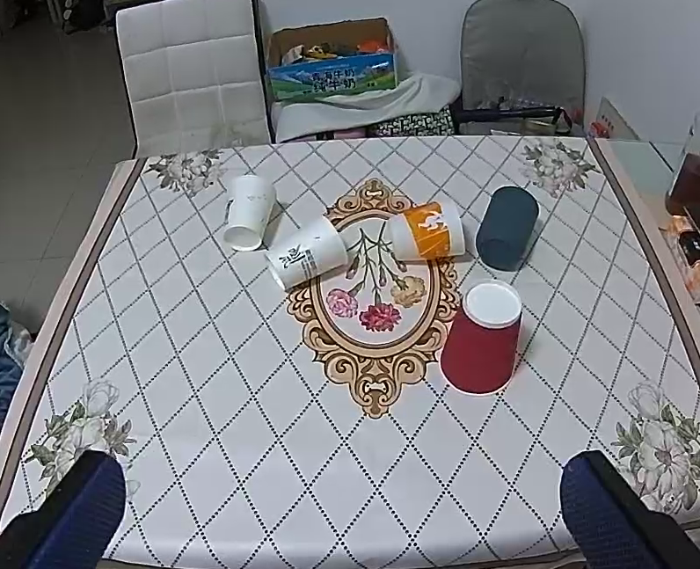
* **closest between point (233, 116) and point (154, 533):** Point (154, 533).
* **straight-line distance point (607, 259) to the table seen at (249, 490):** 55.4 cm.
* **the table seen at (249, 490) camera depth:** 49.6 cm.
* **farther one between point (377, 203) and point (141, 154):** Point (141, 154).
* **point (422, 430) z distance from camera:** 53.7 cm.
